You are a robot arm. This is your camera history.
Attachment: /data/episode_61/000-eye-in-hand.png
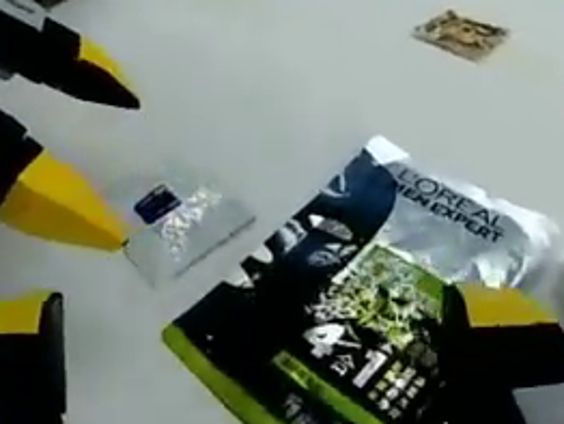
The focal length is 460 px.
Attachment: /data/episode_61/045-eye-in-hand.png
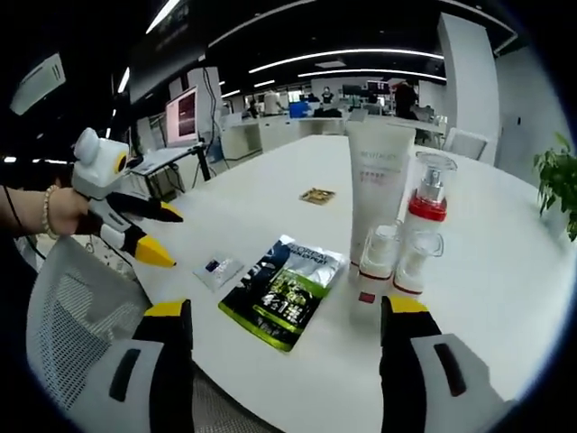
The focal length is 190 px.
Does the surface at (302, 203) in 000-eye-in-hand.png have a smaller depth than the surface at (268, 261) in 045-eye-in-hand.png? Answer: Yes.
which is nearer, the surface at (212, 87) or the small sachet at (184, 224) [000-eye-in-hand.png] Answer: The small sachet at (184, 224).
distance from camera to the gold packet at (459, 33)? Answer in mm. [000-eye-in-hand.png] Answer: 339 millimeters.
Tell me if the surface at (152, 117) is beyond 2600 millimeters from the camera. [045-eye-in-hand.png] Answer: Yes.
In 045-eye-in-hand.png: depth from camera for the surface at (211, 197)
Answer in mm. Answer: 525 millimeters.
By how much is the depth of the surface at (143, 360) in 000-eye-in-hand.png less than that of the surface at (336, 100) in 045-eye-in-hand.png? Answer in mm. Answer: 4344 millimeters.
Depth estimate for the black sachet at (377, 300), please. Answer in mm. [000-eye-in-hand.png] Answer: 193 millimeters.
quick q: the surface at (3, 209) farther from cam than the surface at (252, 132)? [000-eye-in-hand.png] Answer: No.
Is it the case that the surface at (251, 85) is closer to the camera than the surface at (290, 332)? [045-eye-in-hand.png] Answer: No.
